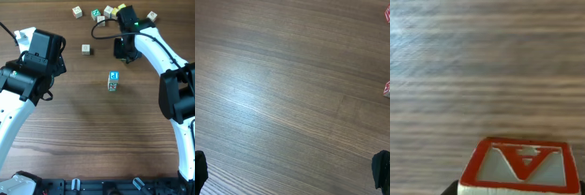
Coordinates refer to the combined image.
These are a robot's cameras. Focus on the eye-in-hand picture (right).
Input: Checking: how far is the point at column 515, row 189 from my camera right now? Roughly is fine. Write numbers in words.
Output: Seven centimetres.
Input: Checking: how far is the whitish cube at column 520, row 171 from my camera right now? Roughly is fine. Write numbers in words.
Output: Eight centimetres.
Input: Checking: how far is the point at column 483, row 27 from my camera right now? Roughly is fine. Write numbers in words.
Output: Nine centimetres.
